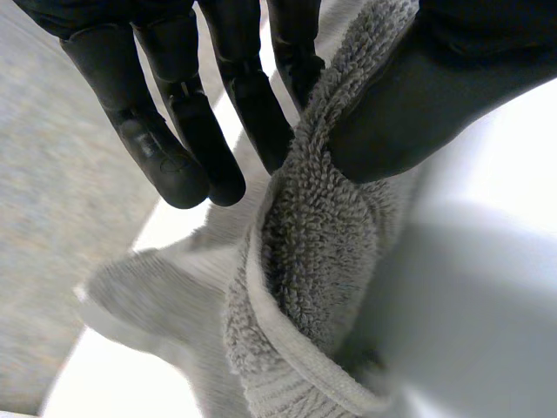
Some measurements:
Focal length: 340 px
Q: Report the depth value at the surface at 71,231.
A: 0.602 metres.
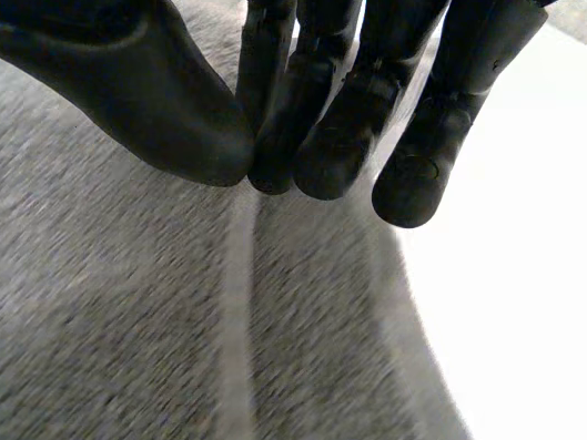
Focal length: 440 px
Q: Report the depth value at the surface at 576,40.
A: 0.583 metres.
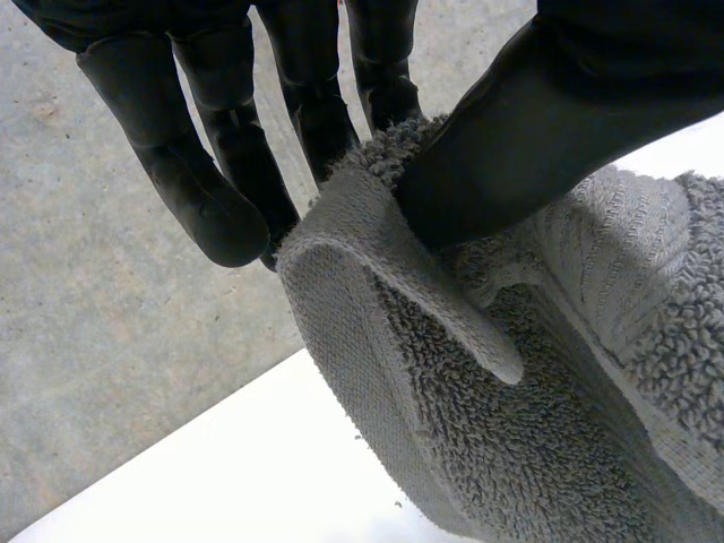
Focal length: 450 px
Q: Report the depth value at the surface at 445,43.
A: 0.700 metres.
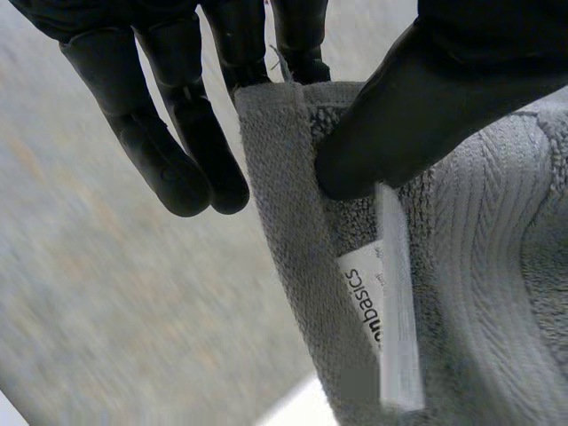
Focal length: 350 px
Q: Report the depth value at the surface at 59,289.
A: 0.551 metres.
